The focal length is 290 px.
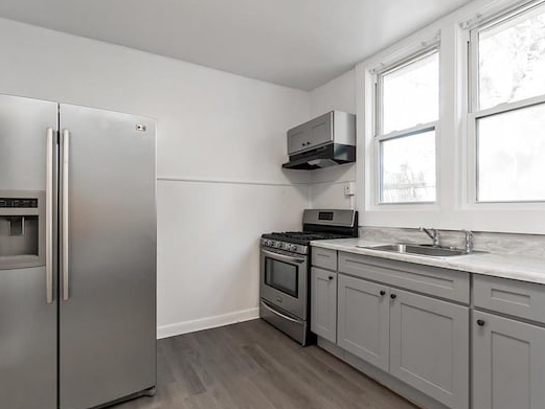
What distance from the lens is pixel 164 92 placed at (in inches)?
111

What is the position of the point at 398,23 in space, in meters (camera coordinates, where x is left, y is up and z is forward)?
(-0.99, 1.43, 2.38)

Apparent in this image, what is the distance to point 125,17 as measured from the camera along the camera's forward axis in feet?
7.35

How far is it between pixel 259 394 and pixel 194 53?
2.90 meters

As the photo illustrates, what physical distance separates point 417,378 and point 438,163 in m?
1.57

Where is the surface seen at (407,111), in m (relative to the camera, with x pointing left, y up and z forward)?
(-1.23, 0.85, 2.73)

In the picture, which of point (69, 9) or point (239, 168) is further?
point (239, 168)

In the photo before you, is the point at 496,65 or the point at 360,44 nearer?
the point at 496,65

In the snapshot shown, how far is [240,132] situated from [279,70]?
0.77 metres

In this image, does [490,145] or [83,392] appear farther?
[490,145]

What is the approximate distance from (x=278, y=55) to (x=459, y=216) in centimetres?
212

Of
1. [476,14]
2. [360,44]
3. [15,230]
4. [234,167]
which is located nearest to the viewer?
[15,230]

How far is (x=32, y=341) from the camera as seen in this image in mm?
1533

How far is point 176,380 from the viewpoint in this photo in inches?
80.5

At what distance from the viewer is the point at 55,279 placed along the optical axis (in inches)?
62.6

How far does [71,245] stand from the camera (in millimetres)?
1633

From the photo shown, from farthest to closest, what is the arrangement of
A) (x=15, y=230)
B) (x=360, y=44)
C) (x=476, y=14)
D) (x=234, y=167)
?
(x=234, y=167), (x=360, y=44), (x=476, y=14), (x=15, y=230)

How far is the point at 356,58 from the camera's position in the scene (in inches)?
115

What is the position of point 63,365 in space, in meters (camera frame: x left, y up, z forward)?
(1.18, -0.91, 1.60)

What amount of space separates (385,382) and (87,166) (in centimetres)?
239

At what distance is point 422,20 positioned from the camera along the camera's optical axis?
2349mm

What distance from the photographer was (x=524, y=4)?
1.97m

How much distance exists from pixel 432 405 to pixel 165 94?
3.20 metres
